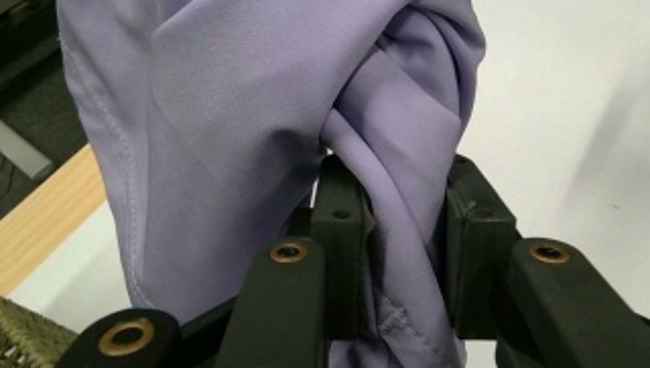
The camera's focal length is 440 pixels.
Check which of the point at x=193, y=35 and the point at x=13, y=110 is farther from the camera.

the point at x=13, y=110

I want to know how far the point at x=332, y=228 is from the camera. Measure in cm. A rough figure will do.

8 cm

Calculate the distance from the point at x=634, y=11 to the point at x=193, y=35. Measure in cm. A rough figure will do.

51 cm

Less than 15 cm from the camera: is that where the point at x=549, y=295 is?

yep

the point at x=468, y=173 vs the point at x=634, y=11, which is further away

the point at x=634, y=11

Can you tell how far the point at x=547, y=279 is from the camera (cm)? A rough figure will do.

6 cm

